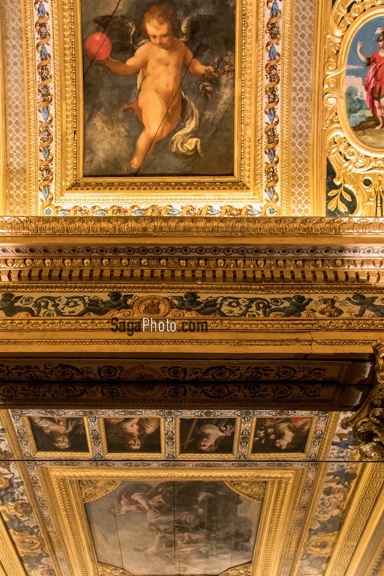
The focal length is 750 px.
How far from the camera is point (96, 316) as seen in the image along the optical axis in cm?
743

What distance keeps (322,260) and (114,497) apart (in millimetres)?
4537

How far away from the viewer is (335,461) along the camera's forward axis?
729 centimetres

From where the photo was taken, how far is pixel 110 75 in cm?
832

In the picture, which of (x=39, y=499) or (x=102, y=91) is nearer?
(x=102, y=91)

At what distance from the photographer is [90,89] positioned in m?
8.38

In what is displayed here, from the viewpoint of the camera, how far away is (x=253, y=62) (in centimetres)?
835

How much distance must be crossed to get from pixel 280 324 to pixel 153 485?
3765mm

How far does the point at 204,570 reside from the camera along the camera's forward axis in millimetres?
11225

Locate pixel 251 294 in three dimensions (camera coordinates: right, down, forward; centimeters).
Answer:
(62, 7, 778)

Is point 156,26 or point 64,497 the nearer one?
point 156,26

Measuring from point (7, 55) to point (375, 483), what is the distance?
22.8 ft

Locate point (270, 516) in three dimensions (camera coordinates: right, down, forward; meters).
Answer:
(1.10, 3.20, 10.32)

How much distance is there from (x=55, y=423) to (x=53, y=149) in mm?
3246

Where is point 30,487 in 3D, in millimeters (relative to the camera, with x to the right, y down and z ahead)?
(-2159, 2664, 9759)

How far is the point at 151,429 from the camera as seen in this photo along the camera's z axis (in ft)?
29.8

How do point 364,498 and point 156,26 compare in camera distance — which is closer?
point 156,26

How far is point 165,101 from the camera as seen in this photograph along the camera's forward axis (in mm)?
8370

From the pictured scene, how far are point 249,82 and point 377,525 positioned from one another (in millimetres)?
6131

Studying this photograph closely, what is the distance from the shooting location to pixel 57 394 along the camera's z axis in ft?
23.9

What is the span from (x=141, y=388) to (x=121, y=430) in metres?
1.94
